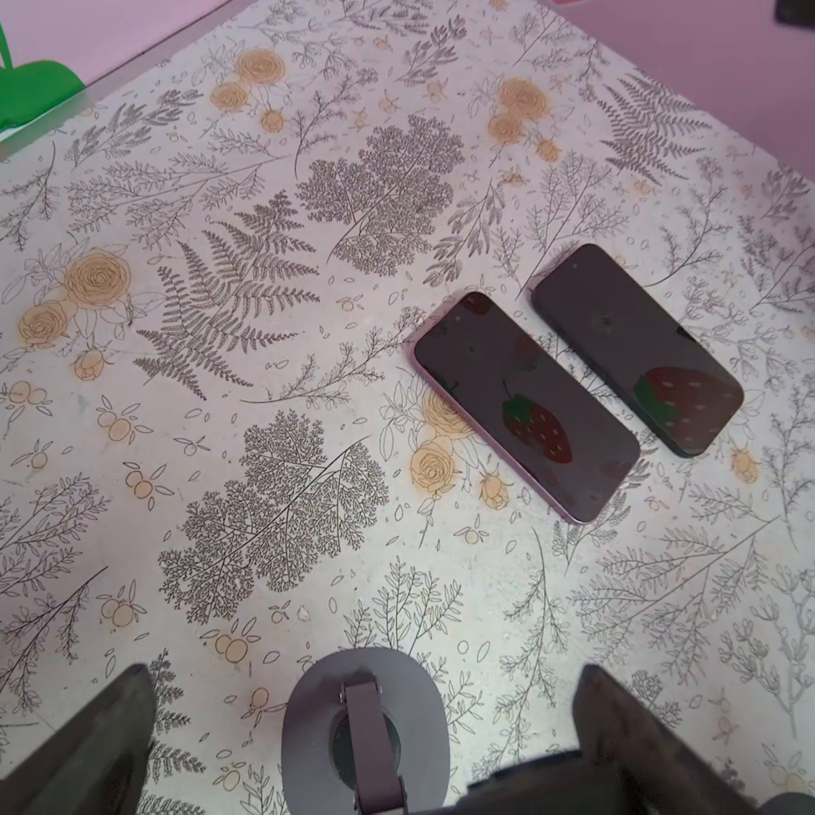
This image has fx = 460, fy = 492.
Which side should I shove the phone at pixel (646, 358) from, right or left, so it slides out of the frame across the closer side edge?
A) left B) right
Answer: A
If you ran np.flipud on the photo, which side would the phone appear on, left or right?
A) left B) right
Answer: B
